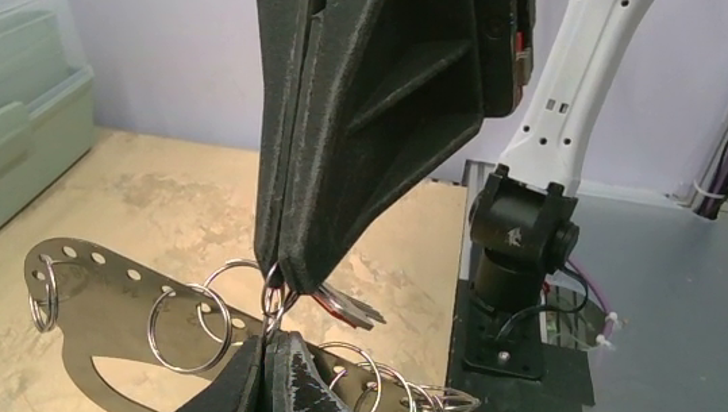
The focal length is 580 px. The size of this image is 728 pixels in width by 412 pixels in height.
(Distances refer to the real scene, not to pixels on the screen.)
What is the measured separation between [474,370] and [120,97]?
0.696 meters

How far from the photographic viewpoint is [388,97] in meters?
0.137

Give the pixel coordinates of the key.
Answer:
[349,308]

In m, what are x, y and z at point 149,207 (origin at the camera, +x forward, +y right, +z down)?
(0.703, -0.269, 0.001)

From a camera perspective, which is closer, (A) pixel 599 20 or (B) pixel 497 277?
(A) pixel 599 20

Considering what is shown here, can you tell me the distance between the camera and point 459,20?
152 mm

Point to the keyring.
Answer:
(151, 328)

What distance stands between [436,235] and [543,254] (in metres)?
0.206

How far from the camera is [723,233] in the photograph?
0.754 m

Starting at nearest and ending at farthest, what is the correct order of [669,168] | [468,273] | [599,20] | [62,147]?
[599,20] < [468,273] < [62,147] < [669,168]

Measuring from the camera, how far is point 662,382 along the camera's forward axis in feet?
1.741

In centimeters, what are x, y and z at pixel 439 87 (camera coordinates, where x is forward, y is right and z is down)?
(16.1, 2.0, -3.2)

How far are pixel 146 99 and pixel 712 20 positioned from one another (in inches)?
29.81

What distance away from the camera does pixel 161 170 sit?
777 mm

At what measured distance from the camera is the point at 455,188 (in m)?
0.803

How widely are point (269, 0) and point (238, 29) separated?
719 mm

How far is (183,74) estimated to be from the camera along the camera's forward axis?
0.860 m

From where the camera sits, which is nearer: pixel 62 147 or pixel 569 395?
pixel 569 395

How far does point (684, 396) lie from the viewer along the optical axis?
1.710 feet
